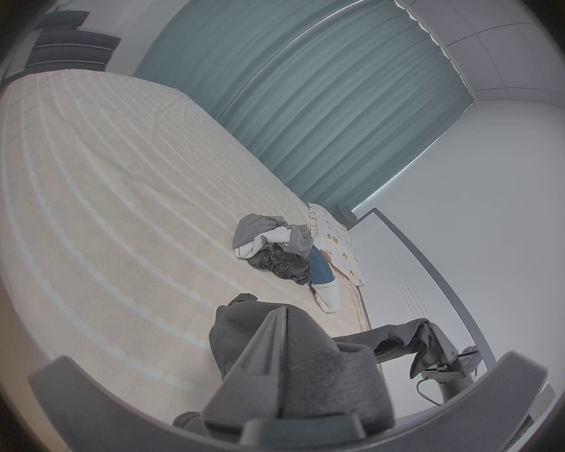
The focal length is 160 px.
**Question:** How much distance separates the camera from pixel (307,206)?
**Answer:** ~1.377m

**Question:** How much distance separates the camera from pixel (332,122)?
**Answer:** ~1.347m

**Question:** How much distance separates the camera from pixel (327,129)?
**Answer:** ~1.381m

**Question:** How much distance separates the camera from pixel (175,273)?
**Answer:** ~0.269m

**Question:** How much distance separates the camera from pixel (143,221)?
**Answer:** ~0.274m

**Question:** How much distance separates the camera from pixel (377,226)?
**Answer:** ~1.162m

